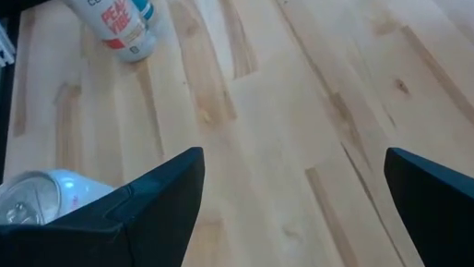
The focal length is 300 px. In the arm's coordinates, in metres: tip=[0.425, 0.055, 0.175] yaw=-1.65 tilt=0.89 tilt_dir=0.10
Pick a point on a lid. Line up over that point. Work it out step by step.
Lid: at (22, 202)
Spot straight below the gripper: (330, 234)
Offset right in the image ≈ -0.181 m
Offset up in the image ≈ 0.004 m
Image right, in the arm's axes = (cos(yaw), sin(yaw)) = (cos(-1.65), sin(-1.65)) = (-0.079, -0.997)
Image up, in the arm's axes = (-sin(yaw), cos(yaw)) = (0.997, -0.079)
Move = offset right · image right + offset up · image up = -0.181 · (-0.079, -0.997) + 0.004 · (0.997, -0.079) = (0.018, 0.180) m
Goal = tip + move = (0.425, 0.055) + (0.018, 0.180) = (0.443, 0.235) m
Distance to move = √(0.018² + 0.180²) = 0.181 m
Lined up before moving (within 0.02 m)? 0.181 ≥ 0.02, so no
